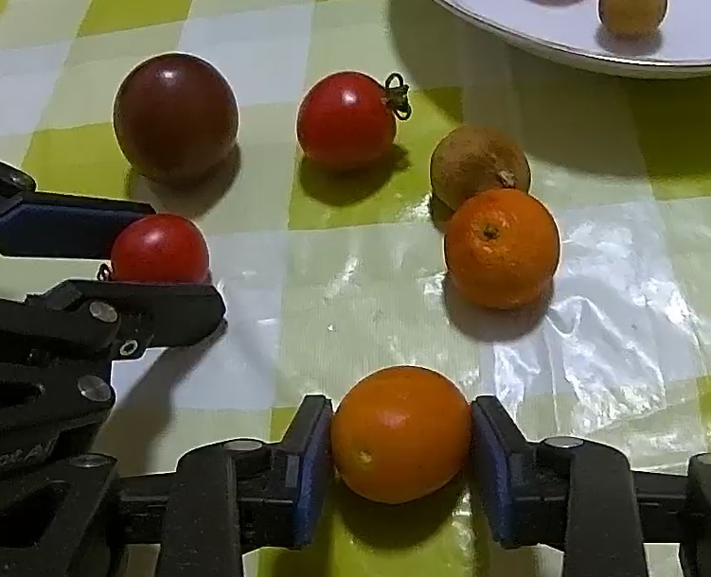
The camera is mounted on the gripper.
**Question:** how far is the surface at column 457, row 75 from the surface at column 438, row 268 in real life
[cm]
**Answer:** About 8.0 centimetres, straight-line.

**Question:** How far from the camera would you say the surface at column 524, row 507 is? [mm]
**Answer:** It's 98 millimetres away.

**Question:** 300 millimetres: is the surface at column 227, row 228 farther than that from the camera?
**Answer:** Nope.

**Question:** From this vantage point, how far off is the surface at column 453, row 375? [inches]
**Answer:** 7.2 inches from the camera.

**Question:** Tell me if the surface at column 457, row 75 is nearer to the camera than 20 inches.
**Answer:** Yep.

